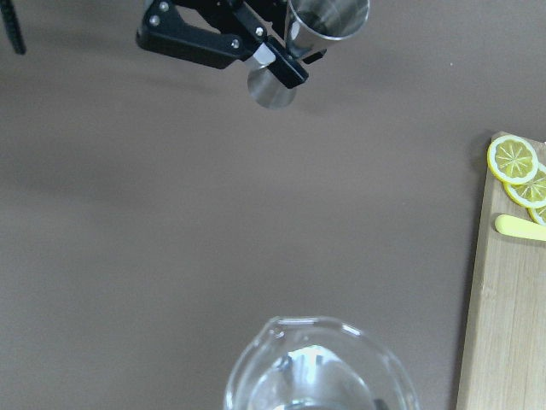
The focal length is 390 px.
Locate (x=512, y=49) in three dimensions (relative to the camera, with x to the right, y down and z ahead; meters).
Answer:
(0.303, -0.196, 0.499)

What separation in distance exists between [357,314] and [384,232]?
9.4 centimetres

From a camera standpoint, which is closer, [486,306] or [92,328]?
[92,328]

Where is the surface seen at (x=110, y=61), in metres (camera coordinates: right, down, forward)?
(-0.179, -0.156, 0.431)

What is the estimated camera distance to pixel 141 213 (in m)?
0.41

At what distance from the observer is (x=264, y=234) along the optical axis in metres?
0.42

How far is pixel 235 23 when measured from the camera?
232 mm

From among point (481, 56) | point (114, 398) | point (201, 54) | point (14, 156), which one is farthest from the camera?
point (481, 56)

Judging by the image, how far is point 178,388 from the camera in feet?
1.26

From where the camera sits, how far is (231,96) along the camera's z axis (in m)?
0.44

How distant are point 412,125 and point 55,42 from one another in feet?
1.34

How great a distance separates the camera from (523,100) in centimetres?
48.8

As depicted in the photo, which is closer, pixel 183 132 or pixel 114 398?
pixel 114 398

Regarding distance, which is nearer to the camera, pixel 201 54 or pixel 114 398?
pixel 201 54

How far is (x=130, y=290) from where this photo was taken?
0.39 m

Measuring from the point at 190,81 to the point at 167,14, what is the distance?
9.20 inches

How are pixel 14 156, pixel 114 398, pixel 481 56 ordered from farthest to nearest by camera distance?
pixel 481 56
pixel 14 156
pixel 114 398

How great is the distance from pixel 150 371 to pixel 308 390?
6.17 inches

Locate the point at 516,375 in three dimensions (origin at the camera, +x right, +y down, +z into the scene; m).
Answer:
(0.254, 0.179, 0.410)

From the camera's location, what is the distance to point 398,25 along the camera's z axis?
19.08 inches

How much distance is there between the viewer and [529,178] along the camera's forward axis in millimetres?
439

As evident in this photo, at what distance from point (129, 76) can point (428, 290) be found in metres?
0.40

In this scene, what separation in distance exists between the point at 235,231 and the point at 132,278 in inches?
4.46
